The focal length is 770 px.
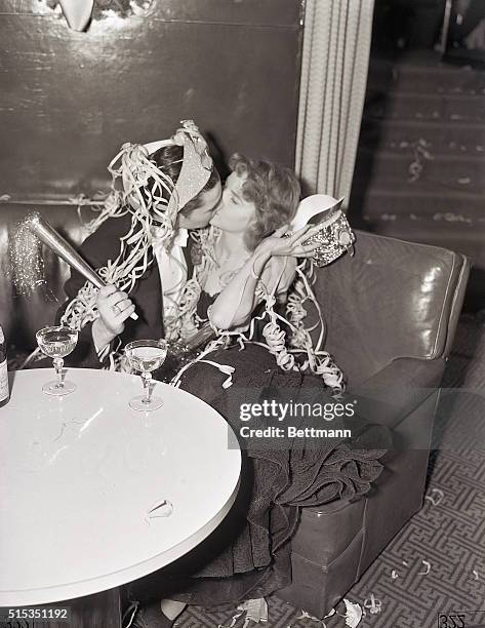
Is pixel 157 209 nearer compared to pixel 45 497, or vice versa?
pixel 45 497

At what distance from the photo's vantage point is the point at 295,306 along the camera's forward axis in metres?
2.31

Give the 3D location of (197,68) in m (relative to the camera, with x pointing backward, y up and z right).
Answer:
(-2.59, 0.83, -0.15)

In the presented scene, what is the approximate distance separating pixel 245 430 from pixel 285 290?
24.4 inches

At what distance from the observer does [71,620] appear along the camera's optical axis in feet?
4.65

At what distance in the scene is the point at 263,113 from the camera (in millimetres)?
2676

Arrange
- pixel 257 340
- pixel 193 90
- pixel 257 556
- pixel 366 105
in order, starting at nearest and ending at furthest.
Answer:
pixel 257 556
pixel 257 340
pixel 193 90
pixel 366 105

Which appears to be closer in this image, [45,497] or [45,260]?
[45,497]

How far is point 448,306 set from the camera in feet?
6.87

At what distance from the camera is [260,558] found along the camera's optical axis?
1839 mm

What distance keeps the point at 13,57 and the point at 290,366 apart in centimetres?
136

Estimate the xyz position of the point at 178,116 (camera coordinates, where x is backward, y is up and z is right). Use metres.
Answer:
(-2.64, 0.68, -0.22)

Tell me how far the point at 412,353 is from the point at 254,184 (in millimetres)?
636

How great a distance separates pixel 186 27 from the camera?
254cm

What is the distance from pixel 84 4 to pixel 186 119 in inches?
19.0

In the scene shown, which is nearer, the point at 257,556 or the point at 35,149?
the point at 257,556

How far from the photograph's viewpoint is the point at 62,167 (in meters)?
2.63

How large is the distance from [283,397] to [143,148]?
754 millimetres

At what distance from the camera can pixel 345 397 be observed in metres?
2.01

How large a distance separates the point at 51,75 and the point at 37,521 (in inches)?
67.7

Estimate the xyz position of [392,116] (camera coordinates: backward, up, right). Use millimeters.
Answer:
(-5922, 1516, 1149)

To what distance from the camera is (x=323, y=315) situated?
7.64ft

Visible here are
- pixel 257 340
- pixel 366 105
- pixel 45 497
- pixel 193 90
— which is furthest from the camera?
pixel 366 105
